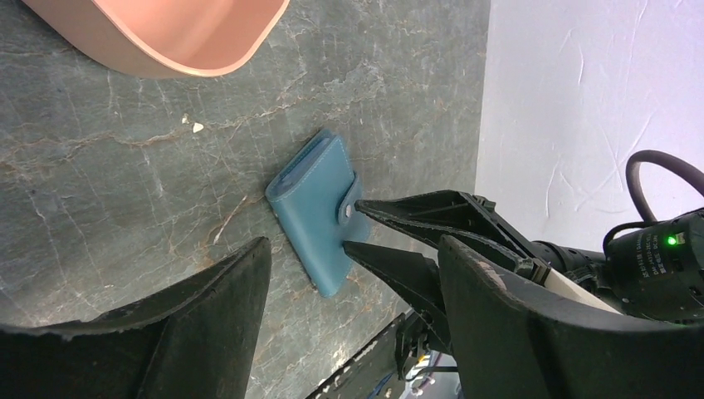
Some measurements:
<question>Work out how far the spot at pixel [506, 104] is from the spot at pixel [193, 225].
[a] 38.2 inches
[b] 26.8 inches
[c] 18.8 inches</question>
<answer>b</answer>
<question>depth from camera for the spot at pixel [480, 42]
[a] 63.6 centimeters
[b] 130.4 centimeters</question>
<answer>a</answer>
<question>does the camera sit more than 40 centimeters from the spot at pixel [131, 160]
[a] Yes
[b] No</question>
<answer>b</answer>
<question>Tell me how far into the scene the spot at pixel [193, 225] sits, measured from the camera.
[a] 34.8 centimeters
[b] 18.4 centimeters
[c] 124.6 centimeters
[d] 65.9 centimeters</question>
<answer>b</answer>
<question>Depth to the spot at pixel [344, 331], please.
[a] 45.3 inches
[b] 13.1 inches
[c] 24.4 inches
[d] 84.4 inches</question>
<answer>b</answer>
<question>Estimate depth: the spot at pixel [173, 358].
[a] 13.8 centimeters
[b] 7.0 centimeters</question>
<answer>b</answer>
